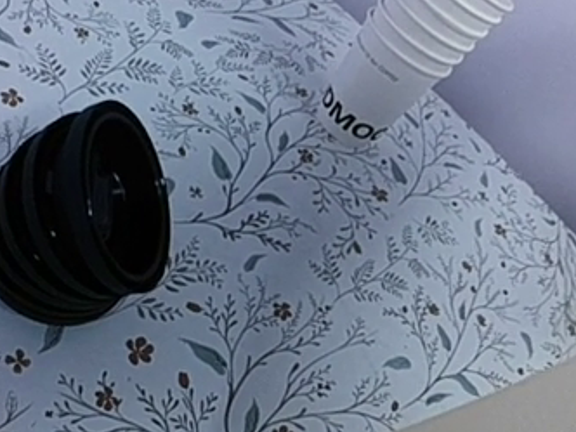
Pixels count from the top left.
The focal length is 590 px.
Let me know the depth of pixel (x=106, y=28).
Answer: 47.2 centimeters.
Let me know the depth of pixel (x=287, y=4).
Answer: 66.6 centimeters.
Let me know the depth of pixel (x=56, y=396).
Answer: 27.2 centimeters.
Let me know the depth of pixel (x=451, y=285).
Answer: 49.1 centimeters.
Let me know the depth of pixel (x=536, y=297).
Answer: 55.2 centimeters.
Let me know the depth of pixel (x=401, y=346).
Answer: 41.6 centimeters.
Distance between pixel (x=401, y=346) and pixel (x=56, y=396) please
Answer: 24.5 centimeters.
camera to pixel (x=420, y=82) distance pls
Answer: 47.6 centimeters.
